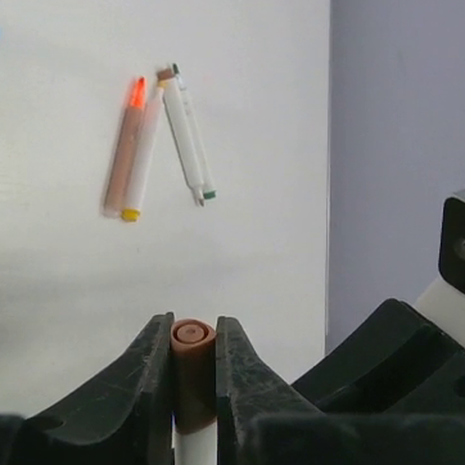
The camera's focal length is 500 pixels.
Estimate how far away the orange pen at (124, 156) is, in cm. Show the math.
Physical size: about 10.5 cm
Opposite edges: (111, 216), (142, 77)
Apparent size = sqrt((142 - 111)^2 + (216 - 77)^2) = 142 px
Depth = focal length * physical size / apparent size = 500 * 10.5 / 142 = 37.0 cm
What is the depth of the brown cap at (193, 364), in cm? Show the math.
Physical size: about 3.1 cm
Opposite edges: (193, 320), (193, 432)
Apparent size = 432 - 320 = 112 px
Depth = focal length * physical size / apparent size = 500 * 3.1 / 112 = 13.8 cm
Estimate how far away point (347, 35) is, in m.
0.71
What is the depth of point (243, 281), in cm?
49.6
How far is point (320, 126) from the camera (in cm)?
64.6
